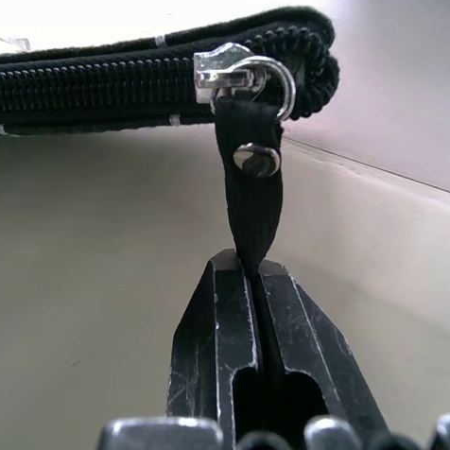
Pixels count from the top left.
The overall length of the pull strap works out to 32 mm.
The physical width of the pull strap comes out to 12 mm.
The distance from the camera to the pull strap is 76 mm.
